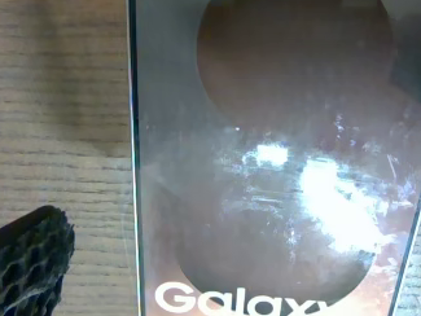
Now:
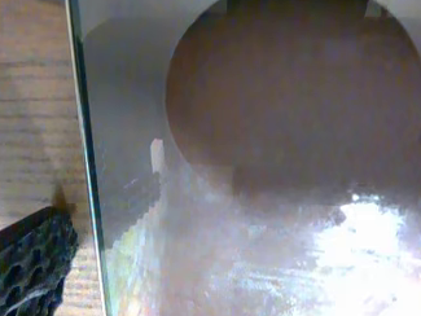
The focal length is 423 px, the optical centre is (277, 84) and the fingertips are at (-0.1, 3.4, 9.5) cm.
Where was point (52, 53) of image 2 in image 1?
[106, 16]
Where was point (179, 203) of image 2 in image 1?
[202, 136]
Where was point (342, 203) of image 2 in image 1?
[331, 136]
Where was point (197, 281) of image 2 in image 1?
[213, 205]
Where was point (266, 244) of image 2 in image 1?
[270, 171]
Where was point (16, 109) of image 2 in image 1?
[73, 62]
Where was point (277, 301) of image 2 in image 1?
[278, 221]
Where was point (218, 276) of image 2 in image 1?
[230, 200]
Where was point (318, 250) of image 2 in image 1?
[311, 176]
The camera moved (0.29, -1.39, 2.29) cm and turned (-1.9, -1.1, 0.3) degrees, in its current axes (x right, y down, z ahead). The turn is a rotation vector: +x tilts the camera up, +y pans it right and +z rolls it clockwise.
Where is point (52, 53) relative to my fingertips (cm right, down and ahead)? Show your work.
Same point in image 1: (106, 16)
Lens distortion: small
Corrected for the turn = (106, 16) rotated by (1.9, 1.1, -0.3) degrees = (114, 3)
Parallax in x = 114 - 52 = 62 px
Pixels from centre = 114 - 277 = -163 px
Depth = (focal length * move right - pixels from centre * move ahead) / parallax = (423 * 0.29 - (-163) * 2.29) / 62 = (122.67 - (-373.27)) / 62 = 495.94 / 62 = 8.0 cm
Right of the camera = (x - centre x) * depth / focal length = (52 - 277) * 8.0 / 423 = -4.3 cm
Down from the camera = (y - centre y) * depth / focal length = (53 - 84) * 8.0 / 423 = -0.6 cm
Offset = (right, down, depth) - fingertips = (-4.3, -0.6, 8.0) - (-0.1, 3.4, 9.5) = (-4.2, -4.0, -1.5) cm
If I closed now, would that point be between the fingertips? no
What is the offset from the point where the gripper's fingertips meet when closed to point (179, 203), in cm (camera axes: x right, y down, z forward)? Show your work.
Same point in image 1: (202, 136)
Lens distortion: small
Corrected for the turn = (202, 136) rotated by (1.9, 1.1, -0.3) degrees = (211, 122)
Parallax in y = 122 - 203 = -81 px
Pixels from centre = 122 - 84 = 38 px
Depth = (focal length * move down - pixels from centre * move ahead) / parallax = (423 * (-1.39) - 38 * 2.29) / (-81) = (-587.97 - 87.02) / (-81) = -674.99 / (-81) = 8.3 cm
Right of the camera = (x - centre x) * depth / focal length = (179 - 277) * 8.3 / 423 = -1.9 cm
Down from the camera = (y - centre y) * depth / focal length = (203 - 84) * 8.3 / 423 = 2.3 cm
Offset = (right, down, depth) - fingertips = (-1.9, 2.3, 8.3) - (-0.1, 3.4, 9.5) = (-1.8, -1.1, -1.2) cm
If I closed now, would that point be between the fingertips? maybe
